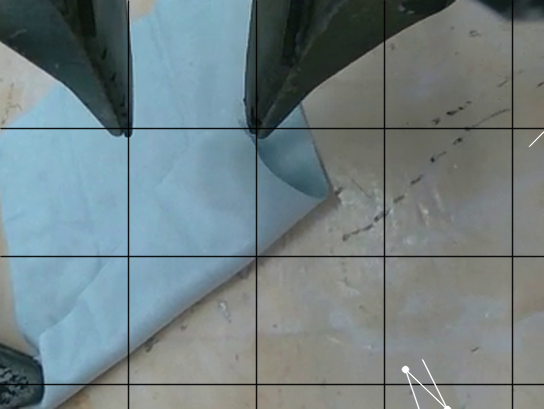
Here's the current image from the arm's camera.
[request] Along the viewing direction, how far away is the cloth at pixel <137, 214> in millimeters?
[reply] The camera is 196 millimetres from the cloth at pixel <137, 214>.
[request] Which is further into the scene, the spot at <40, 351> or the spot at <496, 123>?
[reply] It's the spot at <40, 351>.
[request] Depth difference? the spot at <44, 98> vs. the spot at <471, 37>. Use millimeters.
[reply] by 80 millimetres
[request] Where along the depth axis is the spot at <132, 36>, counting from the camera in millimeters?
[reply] 202 millimetres, roughly.
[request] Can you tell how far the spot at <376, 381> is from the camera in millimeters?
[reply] Roughly 153 millimetres.
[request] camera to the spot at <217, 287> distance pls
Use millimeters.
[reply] About 180 millimetres from the camera.
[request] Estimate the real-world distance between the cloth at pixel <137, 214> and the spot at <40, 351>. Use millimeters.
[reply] Looks like 63 millimetres.
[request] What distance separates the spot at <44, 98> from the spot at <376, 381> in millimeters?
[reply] About 158 millimetres, straight-line.
